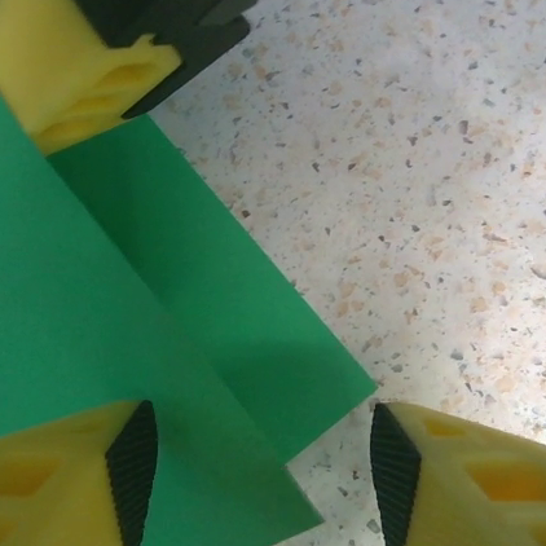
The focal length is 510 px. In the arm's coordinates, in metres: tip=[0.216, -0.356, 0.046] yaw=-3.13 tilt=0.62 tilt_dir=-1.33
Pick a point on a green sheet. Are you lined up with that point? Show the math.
Green sheet: at (277, 357)
Going straight down, the gripper lands at: (286, 393)
Offset right in the image ≈ -0.003 m
Offset up in the image ≈ 0.009 m
Image right, in the arm's axes = (cos(yaw), sin(yaw)) = (cos(-3.13), sin(-3.13)) = (-1.000, -0.012)
Image up, in the arm's axes = (-sin(yaw), cos(yaw)) = (0.012, -1.000)
Move = offset right · image right + offset up · image up = -0.003 · (-1.000, -0.012) + 0.009 · (0.012, -1.000) = (0.003, -0.009) m
New position = tip + move = (0.216, -0.356) + (0.003, -0.009) = (0.219, -0.365) m
Length of the move = √(0.003² + (-0.009)²) = 0.009 m
Lined up (within 0.02 m)? 0.009 < 0.02, so yes
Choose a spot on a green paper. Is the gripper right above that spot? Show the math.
Green paper: at (36, 316)
Going straight down, the gripper lands at: (286, 393)
Offset right in the image ≈ -0.052 m
Offset up in the image ≈ 0.020 m
Image right, in the arm's axes = (cos(yaw), sin(yaw)) = (cos(-3.13), sin(-3.13)) = (-1.000, -0.012)
Image up, in the arm's axes = (-sin(yaw), cos(yaw)) = (0.012, -1.000)
Move = offset right · image right + offset up · image up = -0.052 · (-1.000, -0.012) + 0.020 · (0.012, -1.000) = (0.052, -0.019) m
New position = tip + move = (0.216, -0.356) + (0.052, -0.019) = (0.268, -0.375) m
Length of the move = √(0.052² + (-0.019)²) = 0.055 m
Lined up (within 0.02 m)? 0.055 ≥ 0.02, so no
